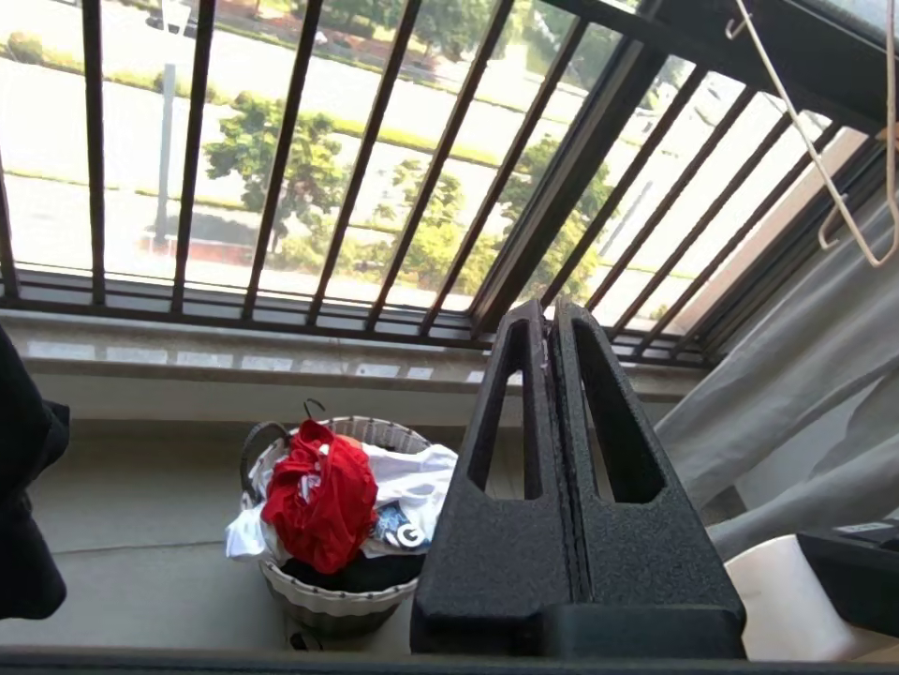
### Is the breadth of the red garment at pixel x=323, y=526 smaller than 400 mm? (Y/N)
Y.

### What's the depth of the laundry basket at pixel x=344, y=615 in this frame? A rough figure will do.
The z-distance from the camera to the laundry basket at pixel x=344, y=615 is 1033 mm.

